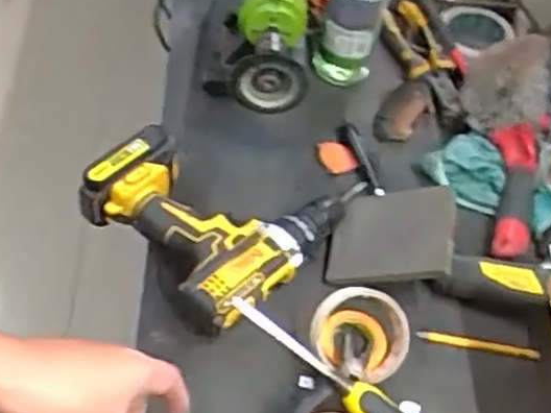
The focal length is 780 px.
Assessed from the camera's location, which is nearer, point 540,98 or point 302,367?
point 302,367

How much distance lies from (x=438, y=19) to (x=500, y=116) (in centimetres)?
24.9

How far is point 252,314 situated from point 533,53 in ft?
1.453

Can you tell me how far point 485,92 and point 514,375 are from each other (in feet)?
0.972

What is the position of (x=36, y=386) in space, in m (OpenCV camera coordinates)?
(-0.155, 0.116, 0.491)

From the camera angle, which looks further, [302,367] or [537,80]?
[537,80]

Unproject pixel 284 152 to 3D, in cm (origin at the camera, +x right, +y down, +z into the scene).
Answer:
(1.0, -6.2, 90.8)

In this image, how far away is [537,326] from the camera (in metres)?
0.751

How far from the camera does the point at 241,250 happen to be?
2.404ft

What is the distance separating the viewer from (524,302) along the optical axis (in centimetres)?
75.1

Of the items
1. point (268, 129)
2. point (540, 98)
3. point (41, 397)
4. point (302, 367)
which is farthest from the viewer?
point (268, 129)

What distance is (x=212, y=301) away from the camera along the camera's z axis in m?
0.699

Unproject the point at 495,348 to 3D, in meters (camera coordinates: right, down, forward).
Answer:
(0.211, 0.137, 0.767)

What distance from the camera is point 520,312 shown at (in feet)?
2.479

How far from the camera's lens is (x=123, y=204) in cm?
75.8

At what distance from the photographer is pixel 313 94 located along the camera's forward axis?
3.286ft

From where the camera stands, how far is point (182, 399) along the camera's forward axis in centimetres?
61.5

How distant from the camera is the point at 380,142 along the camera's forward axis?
921 mm

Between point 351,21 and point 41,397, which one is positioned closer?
point 41,397

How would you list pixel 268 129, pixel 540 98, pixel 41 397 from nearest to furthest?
pixel 41 397, pixel 540 98, pixel 268 129

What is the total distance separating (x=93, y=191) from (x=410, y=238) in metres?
0.309

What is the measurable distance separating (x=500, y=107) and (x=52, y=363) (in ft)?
1.823

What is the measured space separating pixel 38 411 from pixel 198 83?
0.524 metres
